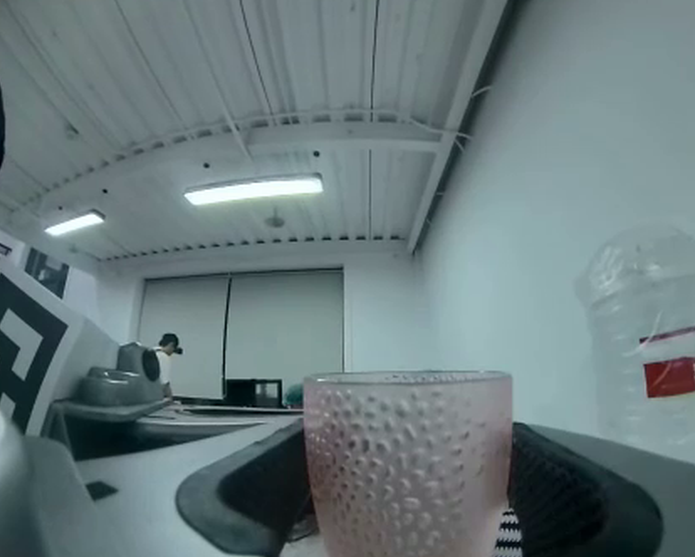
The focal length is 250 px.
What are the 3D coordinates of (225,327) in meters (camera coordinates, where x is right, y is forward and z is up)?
(-1.756, 3.598, -0.672)

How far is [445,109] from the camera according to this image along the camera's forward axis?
5.395 ft

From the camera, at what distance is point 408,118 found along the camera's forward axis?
1.770 metres

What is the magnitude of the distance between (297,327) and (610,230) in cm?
341.9

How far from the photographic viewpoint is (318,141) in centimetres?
187.3

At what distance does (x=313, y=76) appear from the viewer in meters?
1.539

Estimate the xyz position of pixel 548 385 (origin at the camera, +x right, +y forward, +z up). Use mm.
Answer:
(806, 768, -444)

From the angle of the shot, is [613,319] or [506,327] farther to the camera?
[506,327]

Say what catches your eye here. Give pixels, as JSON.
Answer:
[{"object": "upright pink dimpled cup", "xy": [405, 499]}, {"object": "big water jug", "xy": [670, 356]}]

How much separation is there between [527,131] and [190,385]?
4.511 m

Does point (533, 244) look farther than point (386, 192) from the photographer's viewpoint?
No

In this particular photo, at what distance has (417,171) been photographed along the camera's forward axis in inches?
90.83

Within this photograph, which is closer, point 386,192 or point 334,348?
point 386,192

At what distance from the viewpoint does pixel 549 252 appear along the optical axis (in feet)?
2.683

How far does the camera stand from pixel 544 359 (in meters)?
0.811

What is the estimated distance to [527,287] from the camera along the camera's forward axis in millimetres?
966

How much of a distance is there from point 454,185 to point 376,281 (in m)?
1.694

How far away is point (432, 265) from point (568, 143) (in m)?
2.052
